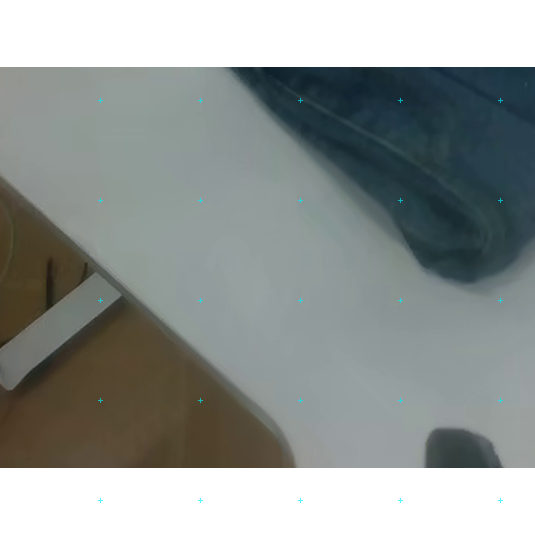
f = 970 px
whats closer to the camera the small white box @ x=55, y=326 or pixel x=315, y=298 pixel x=315, y=298
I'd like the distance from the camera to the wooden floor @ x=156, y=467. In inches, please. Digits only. 56.2
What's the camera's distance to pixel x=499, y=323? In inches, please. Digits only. 18.8
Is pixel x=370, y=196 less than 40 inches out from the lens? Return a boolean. True
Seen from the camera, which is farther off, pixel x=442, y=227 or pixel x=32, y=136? pixel x=32, y=136
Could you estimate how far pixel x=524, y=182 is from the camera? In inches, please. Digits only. 18.5
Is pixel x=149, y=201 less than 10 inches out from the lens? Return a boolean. False
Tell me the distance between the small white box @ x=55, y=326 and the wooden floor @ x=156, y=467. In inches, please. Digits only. 11.1
